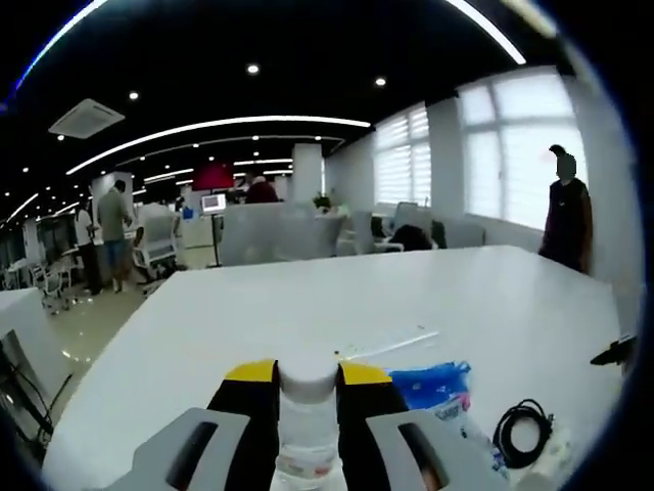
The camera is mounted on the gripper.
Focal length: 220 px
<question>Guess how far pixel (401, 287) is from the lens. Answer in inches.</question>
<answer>Roughly 24.5 in from the viewpoint.</answer>
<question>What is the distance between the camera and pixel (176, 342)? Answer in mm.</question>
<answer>That's 372 mm.</answer>
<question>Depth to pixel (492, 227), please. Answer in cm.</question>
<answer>About 189.0 cm from the camera.</answer>
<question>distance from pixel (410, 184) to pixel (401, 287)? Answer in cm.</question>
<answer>About 322.7 cm, straight-line.</answer>
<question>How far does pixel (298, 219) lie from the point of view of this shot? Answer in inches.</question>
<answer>It's about 41.4 in away.</answer>
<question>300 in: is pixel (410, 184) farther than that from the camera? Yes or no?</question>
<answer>No.</answer>
